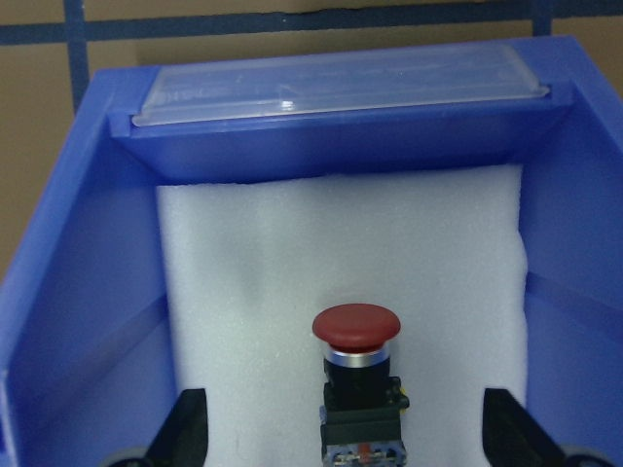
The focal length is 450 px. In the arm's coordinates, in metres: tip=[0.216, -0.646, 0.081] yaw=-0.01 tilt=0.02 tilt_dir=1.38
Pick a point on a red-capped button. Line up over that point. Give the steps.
Red-capped button: pixel (356, 375)
Spot straight below the gripper: (343, 365)
Error right in the image ≈ 0.005 m
Error up in the image ≈ -0.004 m
Image right, in the arm's axes = (cos(yaw), sin(yaw)) = (cos(-0.01), sin(-0.01)) = (1.000, -0.010)
Image up, in the arm's axes = (-sin(yaw), cos(yaw)) = (0.010, 1.000)
Move = error right × image right + error up × image up = 0.005 × (1.000, -0.010) + (-0.004) × (0.010, 1.000) = (0.005, -0.004) m
New position = tip + move = (0.216, -0.646) + (0.005, -0.004) = (0.221, -0.650) m
Length of the move = √(0.005² + (-0.004)²) = 0.006 m
Lined up to begin with (within 0.02 m)? 0.006 < 0.02, so yes
